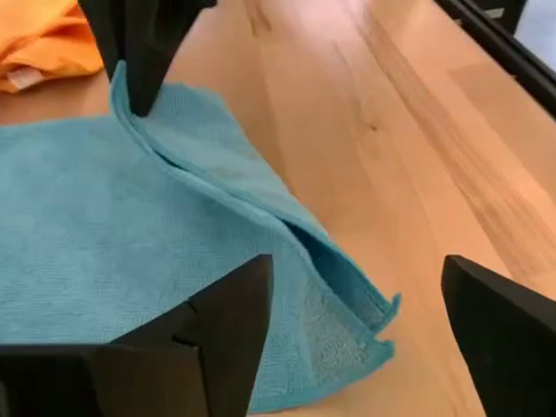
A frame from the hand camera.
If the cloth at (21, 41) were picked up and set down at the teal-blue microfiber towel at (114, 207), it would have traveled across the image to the right.
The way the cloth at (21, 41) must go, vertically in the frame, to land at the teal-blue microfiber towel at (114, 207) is down.
